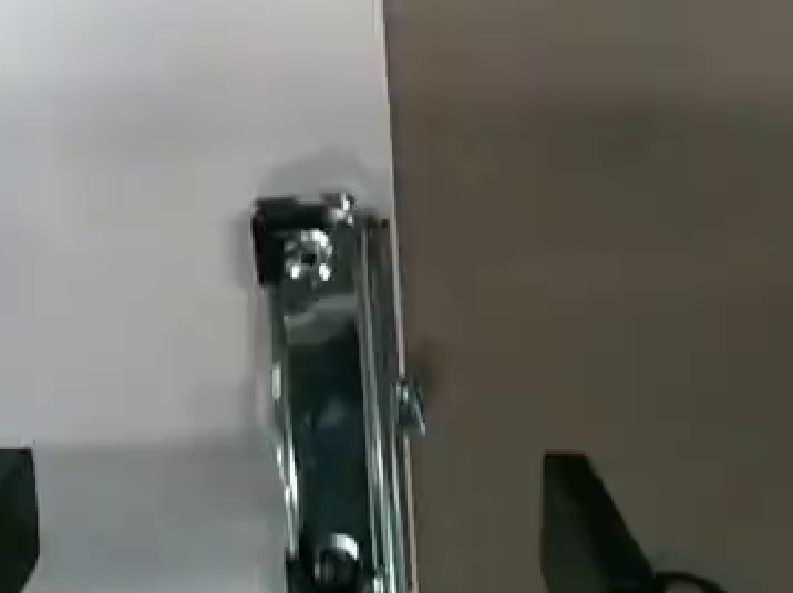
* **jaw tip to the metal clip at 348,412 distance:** 3 cm.
